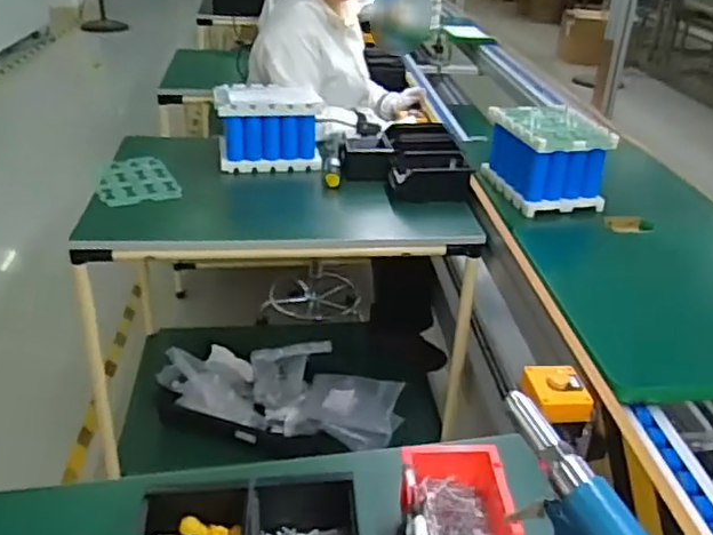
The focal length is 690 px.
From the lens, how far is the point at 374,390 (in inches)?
76.17

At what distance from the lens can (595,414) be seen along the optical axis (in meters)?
0.978

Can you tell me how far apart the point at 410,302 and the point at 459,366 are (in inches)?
25.09

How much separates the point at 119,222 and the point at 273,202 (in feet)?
1.377

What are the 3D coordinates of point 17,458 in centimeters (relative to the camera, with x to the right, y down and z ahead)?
(-113.4, 64.1, 238.2)

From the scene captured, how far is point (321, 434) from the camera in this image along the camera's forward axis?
6.092 feet

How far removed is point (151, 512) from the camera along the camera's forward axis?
715 mm

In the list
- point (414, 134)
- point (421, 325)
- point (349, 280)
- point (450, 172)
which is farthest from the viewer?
point (349, 280)

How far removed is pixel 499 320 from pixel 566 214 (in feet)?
1.277

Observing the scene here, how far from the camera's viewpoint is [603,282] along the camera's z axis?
155.8cm

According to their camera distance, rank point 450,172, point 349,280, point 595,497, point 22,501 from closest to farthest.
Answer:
point 595,497 < point 22,501 < point 450,172 < point 349,280

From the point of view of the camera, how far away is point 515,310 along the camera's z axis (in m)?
1.392

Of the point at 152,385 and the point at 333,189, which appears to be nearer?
the point at 333,189

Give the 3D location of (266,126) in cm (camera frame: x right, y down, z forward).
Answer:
(-22.3, -35.5, 173.8)

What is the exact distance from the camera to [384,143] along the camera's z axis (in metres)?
1.899

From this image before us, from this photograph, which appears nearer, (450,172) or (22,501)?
(22,501)

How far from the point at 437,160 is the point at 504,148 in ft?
0.694

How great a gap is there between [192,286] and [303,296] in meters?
0.495

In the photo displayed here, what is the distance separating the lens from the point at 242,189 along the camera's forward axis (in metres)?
1.790

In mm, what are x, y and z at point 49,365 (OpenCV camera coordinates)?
(-1094, 348, 2526)

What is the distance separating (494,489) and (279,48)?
1.464 m

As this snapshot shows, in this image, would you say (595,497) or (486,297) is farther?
(486,297)

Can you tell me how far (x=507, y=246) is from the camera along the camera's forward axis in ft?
4.632
